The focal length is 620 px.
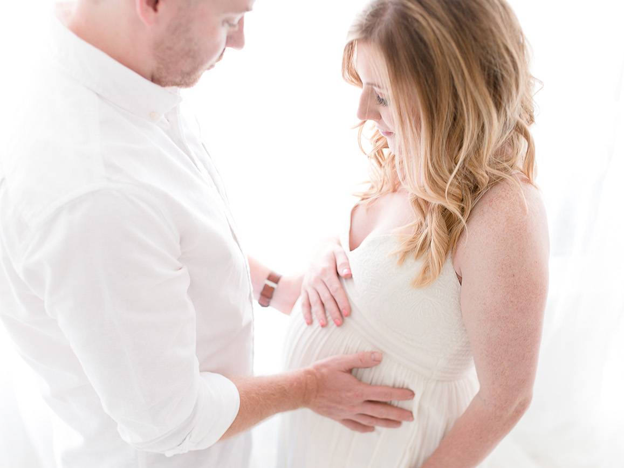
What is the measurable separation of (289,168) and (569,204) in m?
0.99

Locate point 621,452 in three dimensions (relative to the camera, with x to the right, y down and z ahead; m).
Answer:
(0.99, 0.70, 2.00)

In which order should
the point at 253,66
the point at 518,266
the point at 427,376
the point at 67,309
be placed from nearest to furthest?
the point at 67,309 → the point at 518,266 → the point at 427,376 → the point at 253,66

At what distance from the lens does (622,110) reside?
1.92 m

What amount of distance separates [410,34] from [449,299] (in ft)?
1.57

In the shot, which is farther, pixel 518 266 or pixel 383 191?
pixel 383 191

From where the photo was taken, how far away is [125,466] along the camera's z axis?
1.11 m

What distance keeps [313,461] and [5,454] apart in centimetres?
93

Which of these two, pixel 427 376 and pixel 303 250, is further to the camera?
pixel 303 250

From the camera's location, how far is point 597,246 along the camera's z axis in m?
2.05

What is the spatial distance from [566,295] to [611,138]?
0.54 meters

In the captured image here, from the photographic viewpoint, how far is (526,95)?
1130mm

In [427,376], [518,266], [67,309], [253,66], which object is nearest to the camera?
[67,309]

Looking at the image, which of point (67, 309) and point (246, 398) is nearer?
point (67, 309)

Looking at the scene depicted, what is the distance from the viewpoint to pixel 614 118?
1948mm

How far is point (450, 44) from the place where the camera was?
3.38 feet

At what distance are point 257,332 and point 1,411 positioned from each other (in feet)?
2.44

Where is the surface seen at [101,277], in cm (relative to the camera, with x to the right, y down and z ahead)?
(-28, 6, 83)

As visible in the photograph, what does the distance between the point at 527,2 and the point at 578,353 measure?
1.17m

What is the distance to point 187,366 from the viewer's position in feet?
3.10

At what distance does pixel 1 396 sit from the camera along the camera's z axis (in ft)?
5.42

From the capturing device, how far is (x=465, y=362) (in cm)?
125

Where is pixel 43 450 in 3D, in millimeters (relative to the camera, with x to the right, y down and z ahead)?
(-767, 619, 1753)
